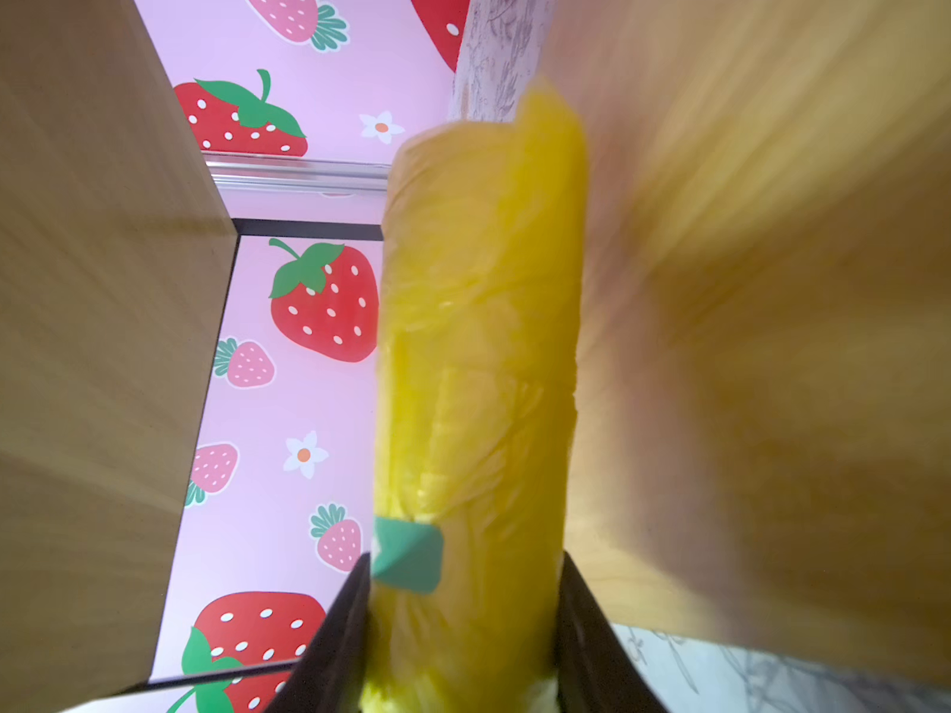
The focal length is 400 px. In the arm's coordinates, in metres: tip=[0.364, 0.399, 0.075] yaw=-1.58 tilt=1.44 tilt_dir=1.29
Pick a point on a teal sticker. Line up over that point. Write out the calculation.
Teal sticker: at (410, 543)
Where the gripper would land: (462, 577)
Gap right in the picture ≈ 0.018 m, after correcting for the viewing angle (in raw pixels, the point is left of the landing spot)
Gap up in the picture ≈ 0.022 m
Picture right, in the arm's axes = (cos(yaw), sin(yaw)) = (cos(-1.58), sin(-1.58)) = (-0.009, -1.000)
Picture up, in the arm's axes = (-sin(yaw), cos(yaw)) = (1.000, -0.009)
Move = gap right × picture right + gap up × picture up = 0.018 × (-0.009, -1.000) + 0.022 × (1.000, -0.009) = (0.022, -0.018) m
New position = tip + move = (0.364, 0.399) + (0.022, -0.018) = (0.386, 0.381) m
Distance to move = √(0.022² + (-0.018)²) = 0.028 m
Lined up before the move (within 0.02 m)? 0.028 ≥ 0.02, so no
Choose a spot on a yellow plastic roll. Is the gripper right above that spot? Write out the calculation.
Yellow plastic roll: at (485, 209)
Where the gripper would land: (462, 577)
Gap right in the picture ≈ 0.005 m
Gap up in the picture ≈ 0.078 m
Picture right, in the arm's axes = (cos(yaw), sin(yaw)) = (cos(-1.58), sin(-1.58)) = (-0.009, -1.000)
Picture up, in the arm's axes = (-sin(yaw), cos(yaw)) = (1.000, -0.009)
Move = gap right × picture right + gap up × picture up = 0.005 × (-0.009, -1.000) + 0.078 × (1.000, -0.009) = (0.078, -0.006) m
New position = tip + move = (0.364, 0.399) + (0.078, -0.006) = (0.442, 0.393) m
Distance to move = √(0.078² + (-0.006)²) = 0.078 m
Lined up (within 0.02 m)? 0.078 ≥ 0.02, so no
